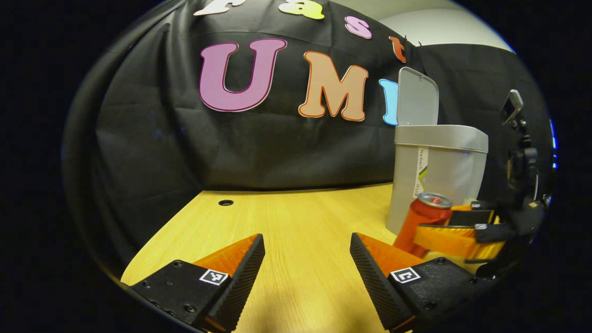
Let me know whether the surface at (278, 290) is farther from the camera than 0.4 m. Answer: No.
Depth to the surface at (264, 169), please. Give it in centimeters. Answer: 59 cm.
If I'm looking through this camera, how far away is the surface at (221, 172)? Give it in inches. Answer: 22 in.
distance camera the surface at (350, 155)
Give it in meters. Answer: 0.65 m.
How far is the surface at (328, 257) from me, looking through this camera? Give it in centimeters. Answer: 26 cm.
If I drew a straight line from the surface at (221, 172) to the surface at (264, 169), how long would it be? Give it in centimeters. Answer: 16 cm.
